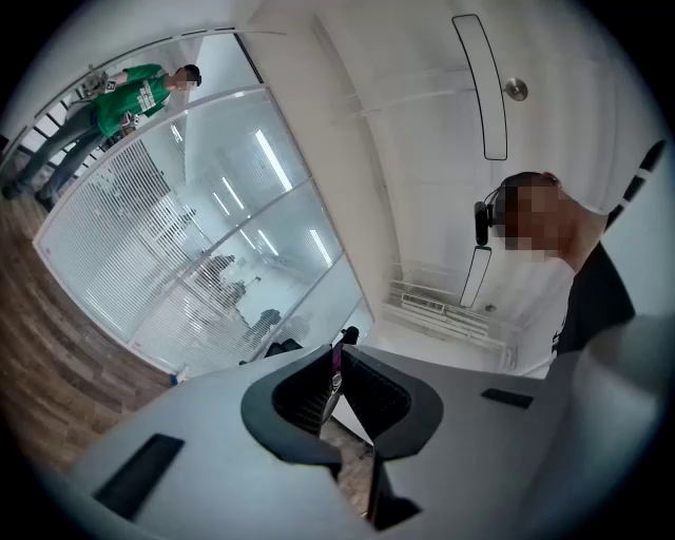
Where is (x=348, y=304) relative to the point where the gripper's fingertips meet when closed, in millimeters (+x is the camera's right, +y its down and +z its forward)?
(158, 453, 2095)

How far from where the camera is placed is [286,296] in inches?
56.81

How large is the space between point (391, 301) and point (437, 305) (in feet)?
3.176

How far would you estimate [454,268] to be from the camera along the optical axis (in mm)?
2076

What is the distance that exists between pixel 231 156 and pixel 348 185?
1.222 meters

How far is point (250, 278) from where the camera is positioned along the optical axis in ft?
3.811

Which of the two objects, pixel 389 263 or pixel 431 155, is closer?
pixel 431 155

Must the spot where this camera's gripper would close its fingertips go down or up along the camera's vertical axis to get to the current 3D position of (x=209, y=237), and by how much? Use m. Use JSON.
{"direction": "up", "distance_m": 0.255}

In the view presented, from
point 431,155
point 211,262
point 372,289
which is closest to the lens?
point 211,262

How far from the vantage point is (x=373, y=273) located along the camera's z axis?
253.2cm

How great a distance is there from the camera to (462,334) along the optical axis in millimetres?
2120

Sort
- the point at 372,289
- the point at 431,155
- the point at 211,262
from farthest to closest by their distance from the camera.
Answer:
the point at 372,289 > the point at 431,155 > the point at 211,262

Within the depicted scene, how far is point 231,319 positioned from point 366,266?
1.819 metres

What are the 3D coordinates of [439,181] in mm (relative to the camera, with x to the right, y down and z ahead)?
(1129, -956, 1449)

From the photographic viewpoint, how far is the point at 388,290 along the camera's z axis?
10.396 feet

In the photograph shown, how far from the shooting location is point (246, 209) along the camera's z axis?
39.78 inches

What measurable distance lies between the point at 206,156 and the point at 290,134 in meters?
0.703

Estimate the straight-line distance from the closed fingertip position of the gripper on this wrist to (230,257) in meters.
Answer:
1.192

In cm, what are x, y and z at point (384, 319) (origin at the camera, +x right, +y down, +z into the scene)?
(102.0, 108.7, 324.7)

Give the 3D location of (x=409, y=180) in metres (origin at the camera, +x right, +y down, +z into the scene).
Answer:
(0.863, -1.039, 1.649)

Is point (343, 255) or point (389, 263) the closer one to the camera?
point (343, 255)

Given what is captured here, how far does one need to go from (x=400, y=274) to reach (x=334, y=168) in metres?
2.256

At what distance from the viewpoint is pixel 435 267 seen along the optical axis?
2305 millimetres

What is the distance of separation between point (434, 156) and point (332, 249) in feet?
4.891

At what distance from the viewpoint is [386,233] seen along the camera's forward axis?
2571 millimetres

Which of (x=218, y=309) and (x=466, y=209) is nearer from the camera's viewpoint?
(x=218, y=309)

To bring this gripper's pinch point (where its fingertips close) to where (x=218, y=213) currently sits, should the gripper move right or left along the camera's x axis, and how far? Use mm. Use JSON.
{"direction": "left", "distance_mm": 786}
